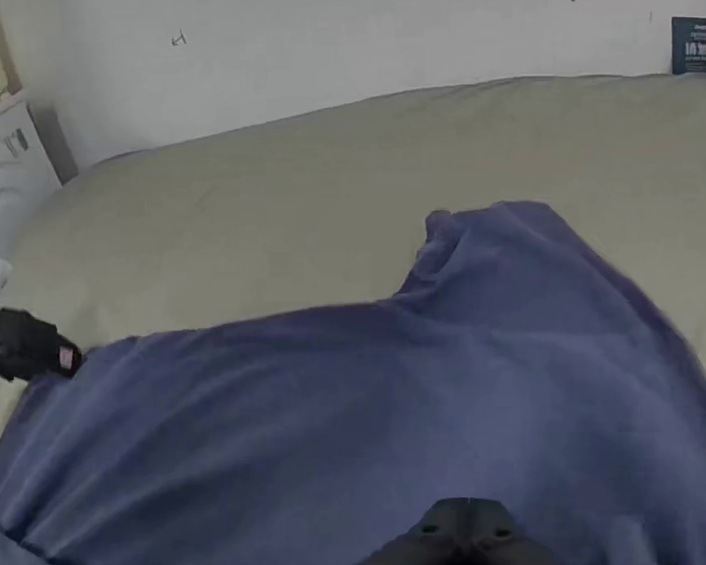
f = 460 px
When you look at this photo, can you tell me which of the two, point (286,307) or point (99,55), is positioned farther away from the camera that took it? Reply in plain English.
The more distant is point (99,55).
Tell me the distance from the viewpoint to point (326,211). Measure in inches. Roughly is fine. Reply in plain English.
Around 22 inches.
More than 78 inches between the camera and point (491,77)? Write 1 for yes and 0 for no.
0
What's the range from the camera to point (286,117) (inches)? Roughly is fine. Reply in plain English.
It's about 42 inches away.
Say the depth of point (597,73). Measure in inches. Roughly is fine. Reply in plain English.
Looks like 34 inches.
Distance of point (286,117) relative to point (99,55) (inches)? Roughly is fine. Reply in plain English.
It's about 28 inches.
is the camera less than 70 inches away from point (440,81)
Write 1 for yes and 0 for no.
1
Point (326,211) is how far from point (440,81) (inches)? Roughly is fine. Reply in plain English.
Approximately 24 inches.
